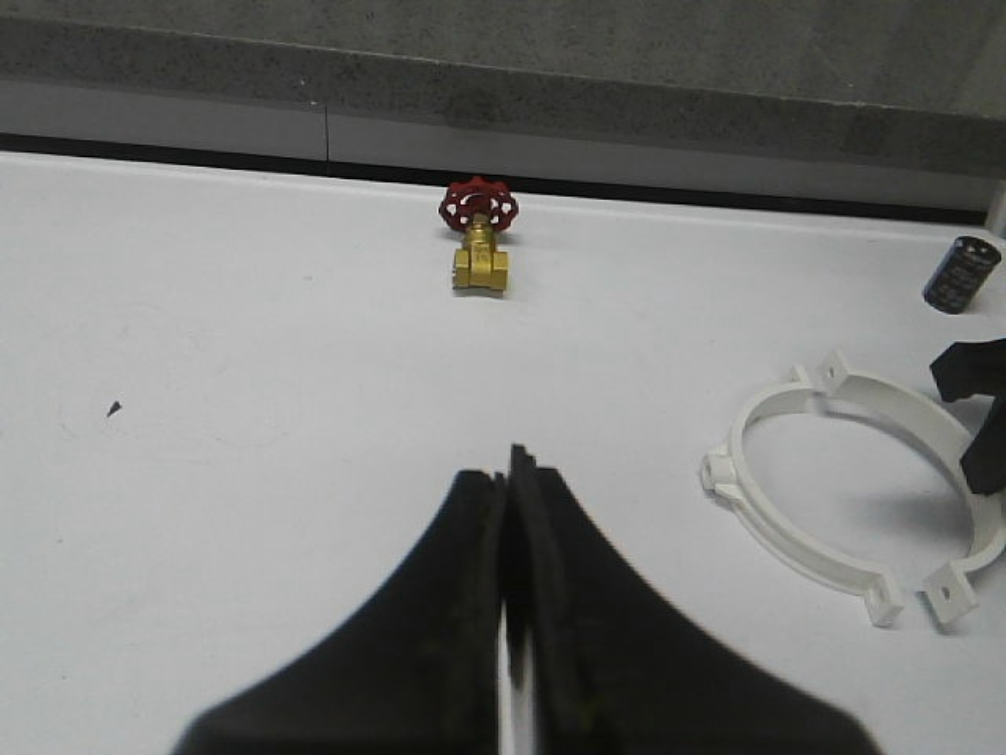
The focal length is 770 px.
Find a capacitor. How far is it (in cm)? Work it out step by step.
Location: (972, 258)
Opposite edges: (943, 261), (978, 287)
Size in the image = sqrt((978 - 943)^2 + (287 - 261)^2) = 44 px
True size: about 2.8 cm
Distance = focal length * true size / size in the image = 770 * 2.8 / 44 = 49.0 cm
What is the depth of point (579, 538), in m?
0.099
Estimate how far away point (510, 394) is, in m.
0.433
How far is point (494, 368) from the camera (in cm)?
44.6
